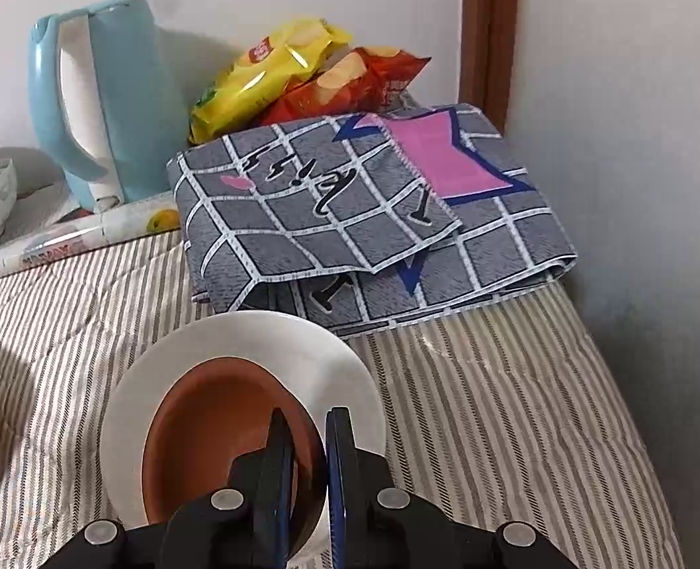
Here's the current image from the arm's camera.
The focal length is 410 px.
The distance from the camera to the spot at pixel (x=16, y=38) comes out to 29.7 cm.
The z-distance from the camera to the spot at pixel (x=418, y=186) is 28.3 cm.
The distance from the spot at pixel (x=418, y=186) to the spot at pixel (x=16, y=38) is 49.6 cm.
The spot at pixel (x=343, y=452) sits 9.1 cm from the camera.
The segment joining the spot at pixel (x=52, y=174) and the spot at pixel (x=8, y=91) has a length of 14.0 cm.
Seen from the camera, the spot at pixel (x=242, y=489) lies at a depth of 8.0 cm.
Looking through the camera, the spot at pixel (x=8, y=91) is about 33.5 cm away.
